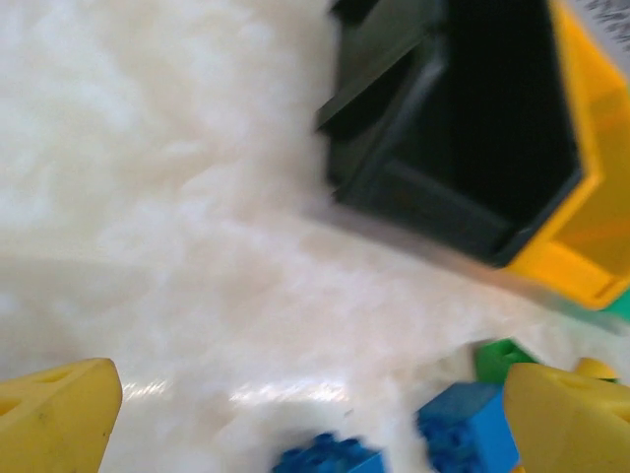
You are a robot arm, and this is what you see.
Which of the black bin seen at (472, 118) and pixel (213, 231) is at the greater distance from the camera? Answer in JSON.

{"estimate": "black bin seen at (472, 118)"}

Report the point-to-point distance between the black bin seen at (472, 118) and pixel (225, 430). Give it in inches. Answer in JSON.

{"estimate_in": 9.3}

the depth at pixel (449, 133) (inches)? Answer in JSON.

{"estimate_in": 10.7}

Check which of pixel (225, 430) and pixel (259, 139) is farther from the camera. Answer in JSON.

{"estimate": "pixel (259, 139)"}

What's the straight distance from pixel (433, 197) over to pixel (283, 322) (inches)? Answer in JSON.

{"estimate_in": 3.5}

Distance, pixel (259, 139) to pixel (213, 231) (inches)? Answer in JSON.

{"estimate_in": 2.1}

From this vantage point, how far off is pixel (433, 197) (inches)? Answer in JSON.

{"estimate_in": 7.1}

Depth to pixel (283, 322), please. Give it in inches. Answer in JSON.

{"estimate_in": 6.6}

